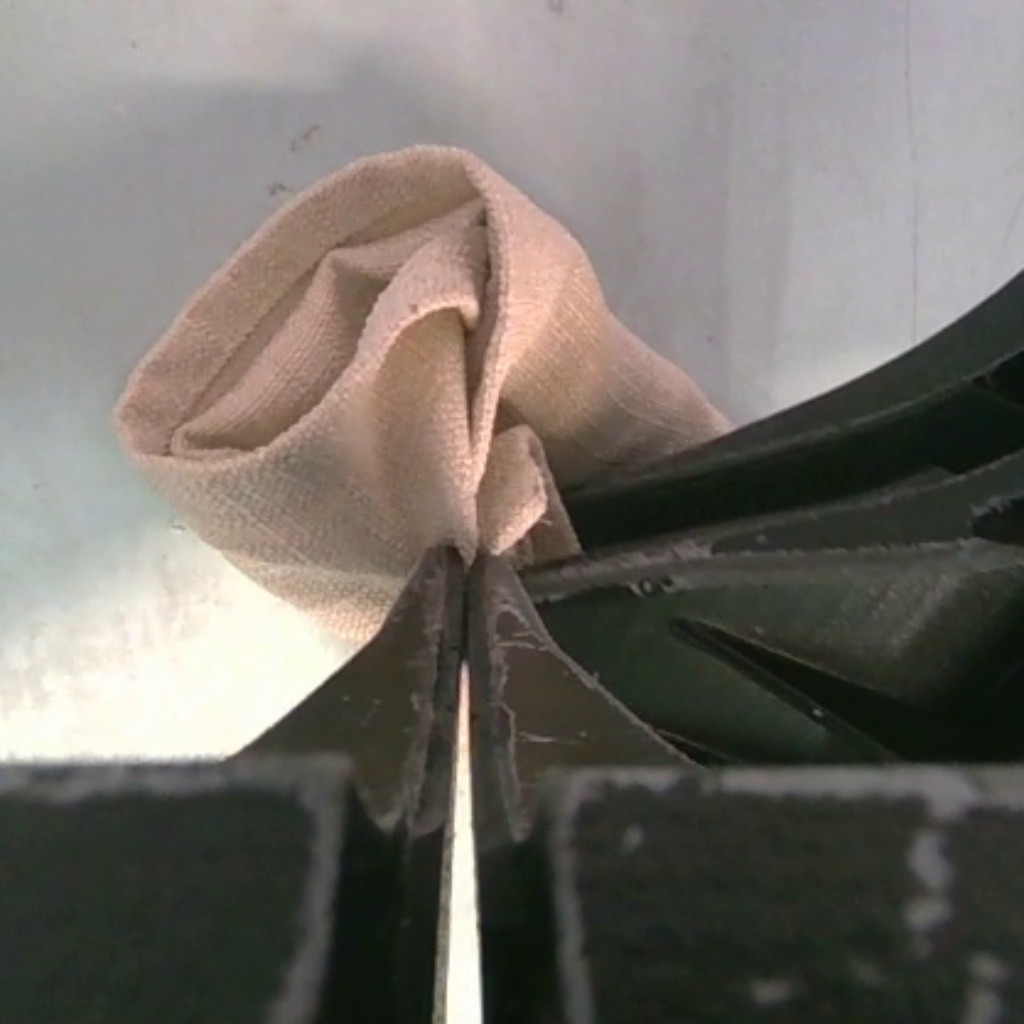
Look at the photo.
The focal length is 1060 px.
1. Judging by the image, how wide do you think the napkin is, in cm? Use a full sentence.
The napkin measures 7 cm across.
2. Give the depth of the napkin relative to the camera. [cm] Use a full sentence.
Relative to the camera, the napkin sits at a depth of 13 cm.
